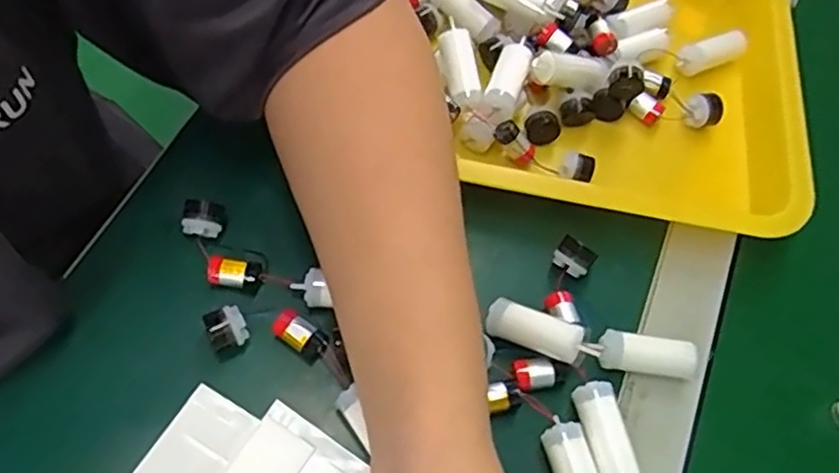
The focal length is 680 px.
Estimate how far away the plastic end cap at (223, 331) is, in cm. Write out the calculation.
Endpoints: (225, 305), (239, 347)
Physical span ≈ 2.3 cm
Span in the image = √((239 − 225)² + (347 − 305)²) = 44 px
Depth = focal length × physical span / span in the image = 680 × 2.3 / 44 = 35.5 cm
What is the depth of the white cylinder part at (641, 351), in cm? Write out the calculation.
Endpoints: (598, 343), (697, 357)
Physical span ≈ 5.4 cm
Span in the image = √((697 − 598)² + (357 − 343)²) = 100 px
Depth = focal length × physical span / span in the image = 680 × 5.4 / 100 = 36.7 cm
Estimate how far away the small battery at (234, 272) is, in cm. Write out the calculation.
Endpoints: (206, 268), (259, 278)
Physical span ≈ 2.9 cm
Span in the image = √((259 − 206)² + (278 − 268)²) = 54 px
Depth = focal length × physical span / span in the image = 680 × 2.9 / 54 = 36.5 cm
